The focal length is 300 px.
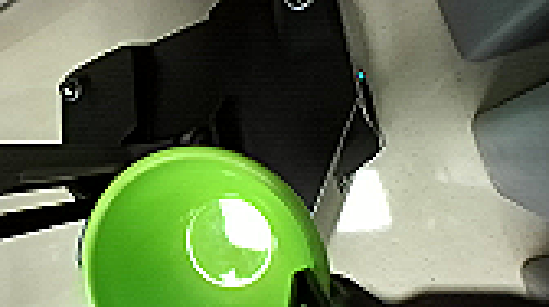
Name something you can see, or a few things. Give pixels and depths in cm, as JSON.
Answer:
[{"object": "light green bowl", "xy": [204, 233], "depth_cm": 18.4}]

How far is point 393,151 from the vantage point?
27.27 inches

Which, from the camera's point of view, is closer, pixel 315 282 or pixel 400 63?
pixel 315 282

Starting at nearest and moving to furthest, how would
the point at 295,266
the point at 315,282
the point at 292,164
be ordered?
the point at 315,282 → the point at 295,266 → the point at 292,164

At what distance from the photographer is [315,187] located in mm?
427

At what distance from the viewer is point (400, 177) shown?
69.1cm

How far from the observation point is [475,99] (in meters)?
0.64

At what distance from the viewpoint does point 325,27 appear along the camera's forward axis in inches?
17.82

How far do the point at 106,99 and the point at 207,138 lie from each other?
0.31m

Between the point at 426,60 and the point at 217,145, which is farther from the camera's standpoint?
the point at 426,60

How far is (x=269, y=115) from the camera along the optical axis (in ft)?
1.53

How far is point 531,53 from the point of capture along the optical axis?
603 mm

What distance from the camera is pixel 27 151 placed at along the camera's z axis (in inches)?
9.98

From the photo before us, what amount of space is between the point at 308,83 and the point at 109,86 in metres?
0.43

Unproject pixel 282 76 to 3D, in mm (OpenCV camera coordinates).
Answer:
(14, -122, 469)

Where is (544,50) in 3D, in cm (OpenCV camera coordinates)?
(54.6, -20.9, 59.6)

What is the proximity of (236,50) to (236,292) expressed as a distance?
42.1 cm

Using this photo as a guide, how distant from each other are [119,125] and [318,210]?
1.409 feet
